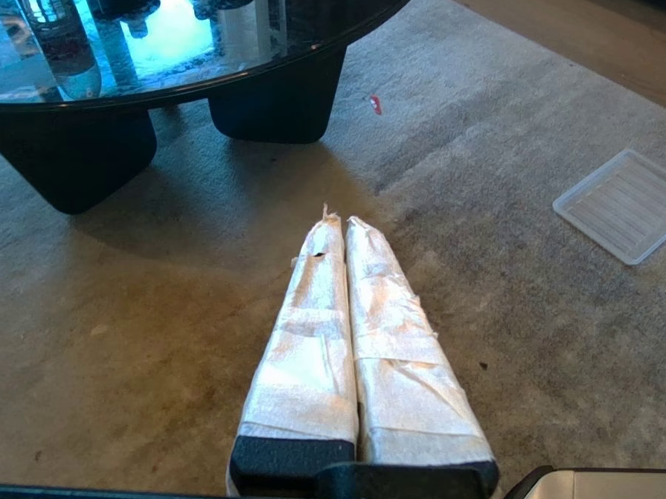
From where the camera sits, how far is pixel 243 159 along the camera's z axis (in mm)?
1018

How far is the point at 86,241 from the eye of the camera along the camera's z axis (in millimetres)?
872

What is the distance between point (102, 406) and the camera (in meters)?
0.698

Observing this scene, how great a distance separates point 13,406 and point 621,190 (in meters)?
1.177

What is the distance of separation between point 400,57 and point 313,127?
0.406 metres

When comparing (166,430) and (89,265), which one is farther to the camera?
(89,265)

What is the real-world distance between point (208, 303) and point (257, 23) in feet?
1.509

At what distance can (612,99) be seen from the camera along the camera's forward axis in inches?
47.24

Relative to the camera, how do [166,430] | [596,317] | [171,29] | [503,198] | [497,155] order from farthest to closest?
[497,155]
[503,198]
[596,317]
[166,430]
[171,29]

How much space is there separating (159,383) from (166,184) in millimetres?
427

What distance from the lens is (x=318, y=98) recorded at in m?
0.953

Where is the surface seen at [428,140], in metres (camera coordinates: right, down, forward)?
(0.209, -0.241, 1.082)

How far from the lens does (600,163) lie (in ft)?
3.489

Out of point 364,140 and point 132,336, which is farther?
point 364,140

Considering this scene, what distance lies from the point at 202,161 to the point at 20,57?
0.526m

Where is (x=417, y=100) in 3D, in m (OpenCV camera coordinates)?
(0.197, -0.355, 1.162)

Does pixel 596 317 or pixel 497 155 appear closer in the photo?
pixel 596 317

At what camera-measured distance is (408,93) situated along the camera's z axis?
3.858 feet

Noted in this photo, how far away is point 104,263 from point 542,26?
1311 mm

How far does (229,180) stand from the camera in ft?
3.219

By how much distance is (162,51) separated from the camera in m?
0.500

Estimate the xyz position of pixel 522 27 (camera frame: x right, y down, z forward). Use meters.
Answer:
(0.525, -0.622, 1.387)

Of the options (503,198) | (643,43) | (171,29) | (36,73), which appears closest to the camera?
(36,73)
